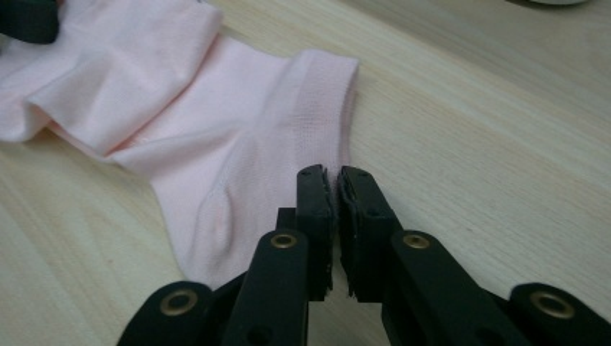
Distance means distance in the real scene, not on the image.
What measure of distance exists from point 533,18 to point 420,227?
0.115 meters

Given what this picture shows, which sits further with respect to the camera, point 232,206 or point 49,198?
point 49,198

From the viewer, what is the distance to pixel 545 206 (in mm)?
110

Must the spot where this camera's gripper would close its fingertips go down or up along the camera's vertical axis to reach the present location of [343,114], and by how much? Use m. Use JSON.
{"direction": "up", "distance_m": 0.026}

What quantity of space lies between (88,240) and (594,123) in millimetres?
200

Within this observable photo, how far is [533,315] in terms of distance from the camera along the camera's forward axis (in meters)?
0.053

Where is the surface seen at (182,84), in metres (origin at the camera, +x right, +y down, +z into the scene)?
(-0.054, -0.039, 0.137)

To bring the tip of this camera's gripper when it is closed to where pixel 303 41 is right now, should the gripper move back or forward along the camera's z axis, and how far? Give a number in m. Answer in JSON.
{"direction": "forward", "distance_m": 0.036}

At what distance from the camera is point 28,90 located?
5.23 inches

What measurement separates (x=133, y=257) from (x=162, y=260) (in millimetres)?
11

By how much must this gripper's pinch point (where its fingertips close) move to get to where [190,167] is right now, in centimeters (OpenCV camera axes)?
(-5.4, -0.8, 1.2)

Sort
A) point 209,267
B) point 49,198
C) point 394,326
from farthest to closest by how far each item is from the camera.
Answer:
point 49,198 → point 209,267 → point 394,326

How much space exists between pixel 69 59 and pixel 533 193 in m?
0.198

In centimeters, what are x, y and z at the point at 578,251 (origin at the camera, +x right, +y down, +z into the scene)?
(9.1, 2.6, 10.3)

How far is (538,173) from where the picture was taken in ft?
0.376

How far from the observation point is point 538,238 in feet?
0.348

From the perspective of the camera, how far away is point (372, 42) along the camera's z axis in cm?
14.5

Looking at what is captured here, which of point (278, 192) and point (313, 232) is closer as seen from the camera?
point (313, 232)

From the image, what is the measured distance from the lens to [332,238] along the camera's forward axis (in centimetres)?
7.6

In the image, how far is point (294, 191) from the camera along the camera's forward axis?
0.097 meters

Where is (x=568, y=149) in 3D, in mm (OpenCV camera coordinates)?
(99, -9, 117)

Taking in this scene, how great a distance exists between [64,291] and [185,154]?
0.213 ft

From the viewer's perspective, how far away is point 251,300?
5.3 centimetres

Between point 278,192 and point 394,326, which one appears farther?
point 278,192

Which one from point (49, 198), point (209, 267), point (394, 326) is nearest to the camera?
point (394, 326)

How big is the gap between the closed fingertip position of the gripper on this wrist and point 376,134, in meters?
0.033

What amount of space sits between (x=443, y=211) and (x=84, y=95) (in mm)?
147
